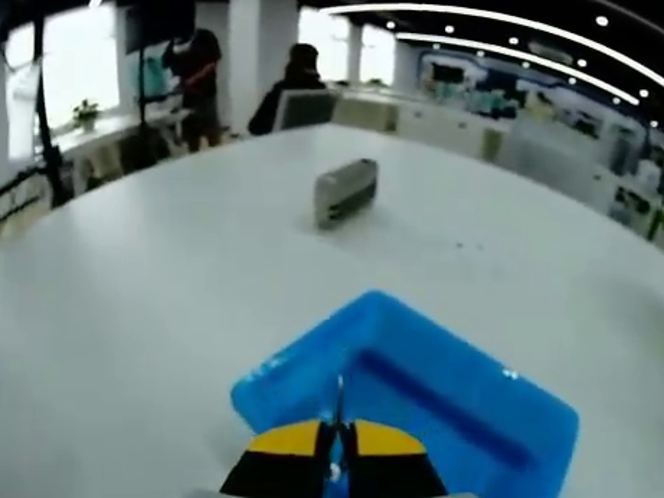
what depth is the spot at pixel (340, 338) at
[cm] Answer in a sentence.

From the lens, the spot at pixel (340, 338) is about 19.5 cm away.

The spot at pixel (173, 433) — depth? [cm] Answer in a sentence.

The spot at pixel (173, 433) lies at roughly 15.4 cm from the camera.

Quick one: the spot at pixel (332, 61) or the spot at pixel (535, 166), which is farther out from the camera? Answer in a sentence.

Of the spot at pixel (535, 166) and the spot at pixel (332, 61), the camera is farther from the spot at pixel (332, 61).

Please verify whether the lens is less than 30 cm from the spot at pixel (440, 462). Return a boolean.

true

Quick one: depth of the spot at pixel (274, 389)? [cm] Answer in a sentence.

The spot at pixel (274, 389) sits 16.0 cm from the camera.

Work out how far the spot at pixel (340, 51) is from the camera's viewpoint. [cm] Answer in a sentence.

The spot at pixel (340, 51) appears at a camera distance of 458.5 cm.

